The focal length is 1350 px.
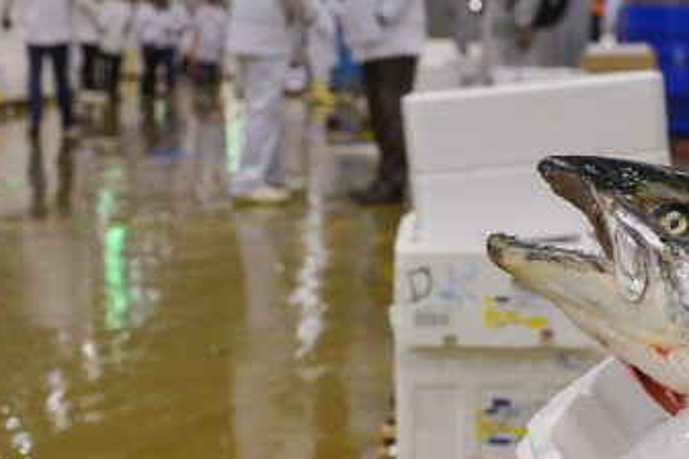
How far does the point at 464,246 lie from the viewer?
3036 millimetres

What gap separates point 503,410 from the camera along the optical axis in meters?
3.02

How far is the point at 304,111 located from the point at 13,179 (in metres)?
9.27

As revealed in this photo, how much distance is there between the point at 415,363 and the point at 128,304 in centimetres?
266

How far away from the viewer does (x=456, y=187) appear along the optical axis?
314 centimetres

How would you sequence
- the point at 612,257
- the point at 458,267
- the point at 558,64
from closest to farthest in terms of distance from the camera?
the point at 612,257, the point at 458,267, the point at 558,64

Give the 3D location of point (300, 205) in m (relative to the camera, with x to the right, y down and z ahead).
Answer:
(-0.27, -0.15, 8.36)

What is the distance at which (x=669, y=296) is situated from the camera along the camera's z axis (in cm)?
129

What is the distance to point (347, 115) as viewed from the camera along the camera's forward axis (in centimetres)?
1479

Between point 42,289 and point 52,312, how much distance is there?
47 cm

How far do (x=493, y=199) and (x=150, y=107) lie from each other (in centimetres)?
1716

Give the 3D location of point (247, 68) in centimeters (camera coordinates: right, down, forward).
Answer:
(-59, -98, 829)

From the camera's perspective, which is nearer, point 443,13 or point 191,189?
point 191,189

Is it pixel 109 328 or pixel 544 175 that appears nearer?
pixel 544 175

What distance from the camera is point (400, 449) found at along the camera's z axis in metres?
3.05

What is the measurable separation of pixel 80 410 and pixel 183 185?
5550 millimetres

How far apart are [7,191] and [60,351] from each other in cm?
462

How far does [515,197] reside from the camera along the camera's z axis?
10.3 feet

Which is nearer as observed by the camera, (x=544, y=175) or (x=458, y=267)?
(x=544, y=175)

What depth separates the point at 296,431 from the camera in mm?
3855

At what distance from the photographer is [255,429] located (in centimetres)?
388

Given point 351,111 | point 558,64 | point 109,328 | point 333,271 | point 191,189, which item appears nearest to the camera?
point 109,328

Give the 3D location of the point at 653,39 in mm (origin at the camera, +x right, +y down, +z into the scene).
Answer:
(2766, -1702, 11958)
